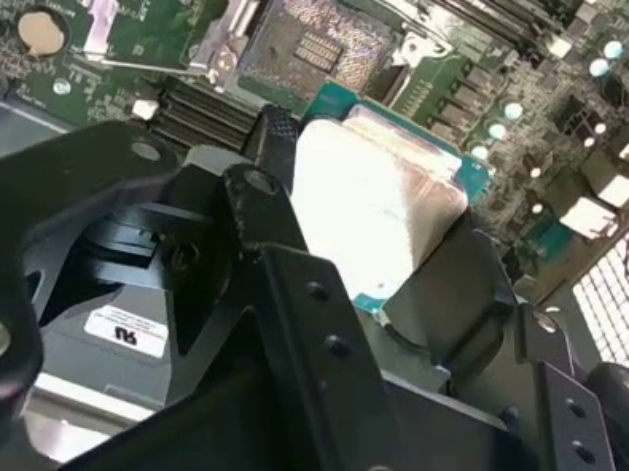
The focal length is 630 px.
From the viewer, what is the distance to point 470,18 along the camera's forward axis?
272 mm

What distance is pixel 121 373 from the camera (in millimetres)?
225

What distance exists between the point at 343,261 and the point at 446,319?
0.030 m

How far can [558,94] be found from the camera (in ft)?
0.958

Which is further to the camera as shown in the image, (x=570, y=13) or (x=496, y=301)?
(x=570, y=13)

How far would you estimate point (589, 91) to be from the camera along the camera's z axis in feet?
0.950

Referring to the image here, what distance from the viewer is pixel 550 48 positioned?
0.856ft

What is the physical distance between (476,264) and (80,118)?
24.0cm

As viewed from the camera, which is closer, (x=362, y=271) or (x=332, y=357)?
(x=332, y=357)

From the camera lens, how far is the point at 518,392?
0.099 m

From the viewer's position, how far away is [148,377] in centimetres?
23.1

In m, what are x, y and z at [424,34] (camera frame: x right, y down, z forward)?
(0.048, -0.089, 0.276)

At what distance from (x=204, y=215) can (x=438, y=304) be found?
0.061 meters

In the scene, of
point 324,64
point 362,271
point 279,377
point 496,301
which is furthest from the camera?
point 324,64

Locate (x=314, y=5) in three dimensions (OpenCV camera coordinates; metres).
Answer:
(0.000, -0.099, 0.269)

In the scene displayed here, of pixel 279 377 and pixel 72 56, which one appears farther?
pixel 72 56

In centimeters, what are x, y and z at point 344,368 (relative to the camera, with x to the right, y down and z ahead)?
(0.4, 1.6, 7.5)

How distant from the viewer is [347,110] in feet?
0.439

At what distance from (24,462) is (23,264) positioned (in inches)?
0.86

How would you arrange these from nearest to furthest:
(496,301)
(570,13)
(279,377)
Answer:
(279,377)
(496,301)
(570,13)

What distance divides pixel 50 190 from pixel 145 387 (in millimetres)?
157

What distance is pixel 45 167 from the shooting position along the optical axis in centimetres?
8.7
